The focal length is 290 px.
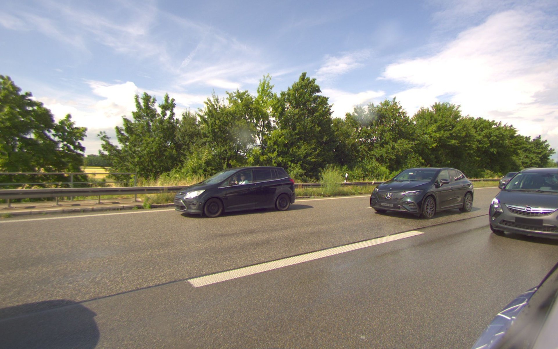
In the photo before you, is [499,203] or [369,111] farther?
[369,111]

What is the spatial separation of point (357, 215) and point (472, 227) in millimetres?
3070

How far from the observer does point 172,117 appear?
68.3 feet

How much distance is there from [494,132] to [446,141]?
13.7 metres

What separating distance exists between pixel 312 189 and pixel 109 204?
35.6 feet

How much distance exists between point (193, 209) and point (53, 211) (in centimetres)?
524

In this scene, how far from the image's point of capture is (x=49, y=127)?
1906cm

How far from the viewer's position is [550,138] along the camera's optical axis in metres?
59.1

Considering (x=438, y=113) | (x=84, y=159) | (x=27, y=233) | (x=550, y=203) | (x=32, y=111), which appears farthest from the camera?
(x=438, y=113)

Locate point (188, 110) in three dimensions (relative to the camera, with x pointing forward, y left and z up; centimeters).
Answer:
(2094, 631, 421)

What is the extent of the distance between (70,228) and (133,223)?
1398 mm

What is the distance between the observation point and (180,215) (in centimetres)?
921

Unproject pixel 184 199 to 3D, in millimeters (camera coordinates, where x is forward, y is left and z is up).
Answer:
(9540, 3011, -889)

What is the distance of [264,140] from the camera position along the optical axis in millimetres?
21113

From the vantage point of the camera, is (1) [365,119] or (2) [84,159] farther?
(1) [365,119]

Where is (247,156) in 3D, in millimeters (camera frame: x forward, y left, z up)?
(20420, 1985, 983)

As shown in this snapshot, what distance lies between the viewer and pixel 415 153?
29.7m

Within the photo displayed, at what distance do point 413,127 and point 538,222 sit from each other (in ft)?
93.4

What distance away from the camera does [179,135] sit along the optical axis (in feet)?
64.7

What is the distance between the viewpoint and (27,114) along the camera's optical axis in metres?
16.7

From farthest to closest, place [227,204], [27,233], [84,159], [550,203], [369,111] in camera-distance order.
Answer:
[369,111]
[84,159]
[227,204]
[27,233]
[550,203]

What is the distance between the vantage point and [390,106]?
31.9 m

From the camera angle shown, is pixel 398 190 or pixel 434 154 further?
pixel 434 154
